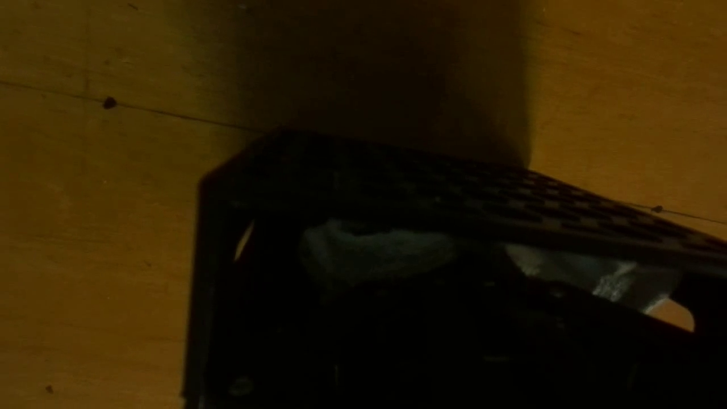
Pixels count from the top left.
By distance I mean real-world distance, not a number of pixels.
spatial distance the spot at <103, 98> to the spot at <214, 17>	0.065 metres
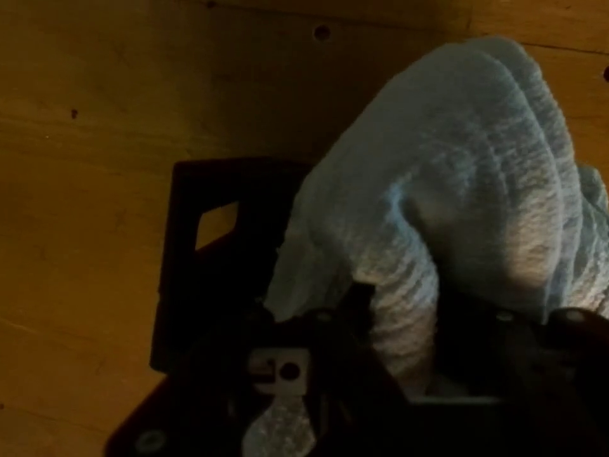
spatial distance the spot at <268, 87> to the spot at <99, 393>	0.253 metres
